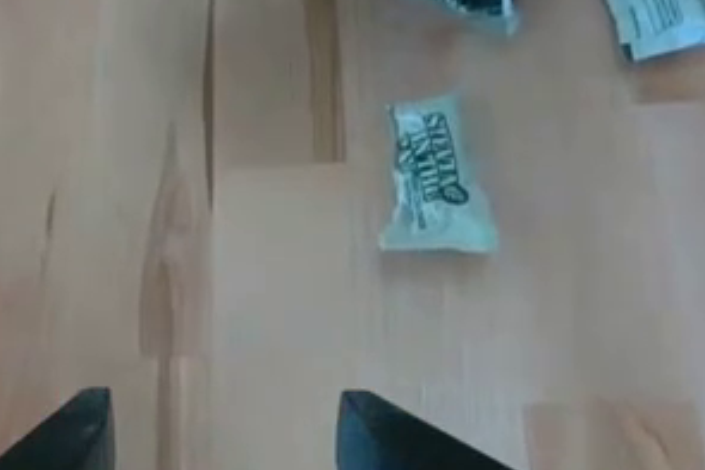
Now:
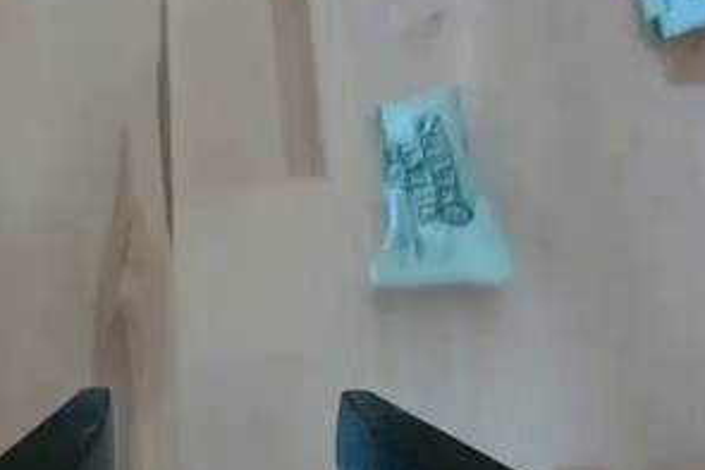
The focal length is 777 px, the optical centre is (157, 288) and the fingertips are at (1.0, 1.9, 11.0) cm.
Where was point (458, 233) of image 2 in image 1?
[455, 210]
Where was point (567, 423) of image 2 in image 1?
[533, 367]
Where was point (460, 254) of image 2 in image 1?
[455, 227]
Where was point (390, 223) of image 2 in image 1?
[398, 200]
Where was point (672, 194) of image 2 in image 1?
[632, 189]
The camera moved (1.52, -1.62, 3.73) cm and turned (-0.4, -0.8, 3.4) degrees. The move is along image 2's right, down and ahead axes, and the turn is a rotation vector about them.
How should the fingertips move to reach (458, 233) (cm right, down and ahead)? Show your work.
Same point in image 1: (455, 210)
Lens distortion: small
Without the rotation = (455, 210) rotated by (0.4, 0.8, -3.4) degrees = (462, 186)
Parallax in y = 186 - 233 = -47 px
Pixels from centre = 186 - 288 = -102 px
Depth = (focal length × move down - pixels from centre × move ahead) / parallax = (777 × (-1.62) - (-102) × 3.73) / (-47) = (-1258.74 - (-380.46)) / (-47) = -878.28 / (-47) = 18.7 cm
Right of the camera = (x - centre x) × depth / focal length = (458 - 157) × 18.7 / 777 = 7.2 cm
Down from the camera = (y - centre y) × depth / focal length = (233 - 288) × 18.7 / 777 = -1.3 cm
Offset = (right, down, depth) - fingertips = (7.2, -1.3, 18.7) - (1.0, 1.9, 11.0) = (6.2, -3.2, 7.7) cm
Would the fingertips close on that exact spot? no
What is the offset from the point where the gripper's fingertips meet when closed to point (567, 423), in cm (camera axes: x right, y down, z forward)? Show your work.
Same point in image 1: (533, 367)
Lens distortion: small
Without the rotation = (533, 367) rotated by (0.4, 0.8, -3.4) degrees = (550, 339)
Parallax in y = 339 - 423 = -84 px
Pixels from centre = 339 - 288 = 51 px
Depth = (focal length × move down - pixels from centre × move ahead) / parallax = (777 × (-1.62) - 51 × 3.73) / (-84) = (-1258.74 - 190.23) / (-84) = -1448.97 / (-84) = 17.2 cm
Right of the camera = (x - centre x) × depth / focal length = (567 - 157) × 17.2 / 777 = 9.1 cm
Down from the camera = (y - centre y) × depth / focal length = (423 - 288) × 17.2 / 777 = 3.0 cm
Offset = (right, down, depth) - fingertips = (9.1, 3.0, 17.2) - (1.0, 1.9, 11.0) = (8.1, 1.1, 6.2) cm
Would the fingertips close on that exact spot? no
